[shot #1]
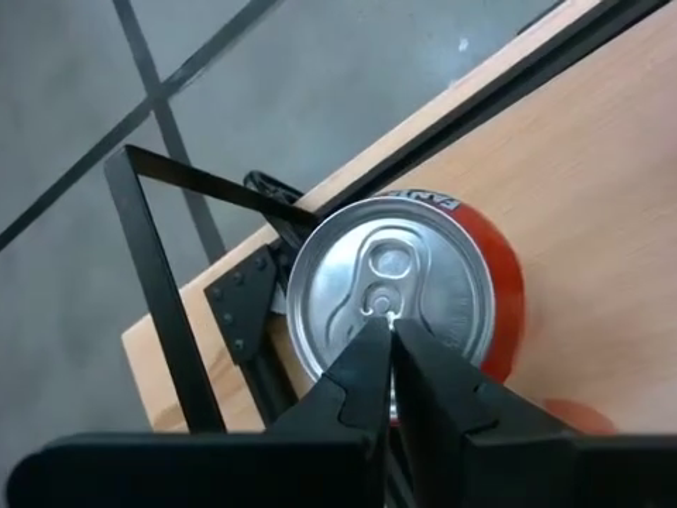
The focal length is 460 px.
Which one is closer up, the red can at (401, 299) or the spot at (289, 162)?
the red can at (401, 299)
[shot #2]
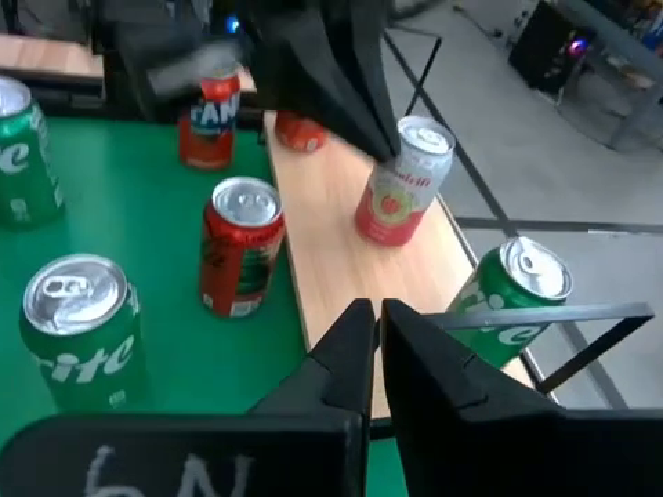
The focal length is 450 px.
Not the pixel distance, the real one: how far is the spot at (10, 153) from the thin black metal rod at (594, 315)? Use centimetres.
44.7 cm
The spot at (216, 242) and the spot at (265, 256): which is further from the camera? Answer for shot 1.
the spot at (216, 242)
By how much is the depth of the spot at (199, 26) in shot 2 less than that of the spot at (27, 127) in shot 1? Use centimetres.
170.1 cm
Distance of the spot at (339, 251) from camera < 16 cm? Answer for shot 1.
yes
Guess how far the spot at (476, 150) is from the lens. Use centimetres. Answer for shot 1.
22.5 cm
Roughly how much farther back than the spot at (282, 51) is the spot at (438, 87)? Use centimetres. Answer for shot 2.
267.6 cm
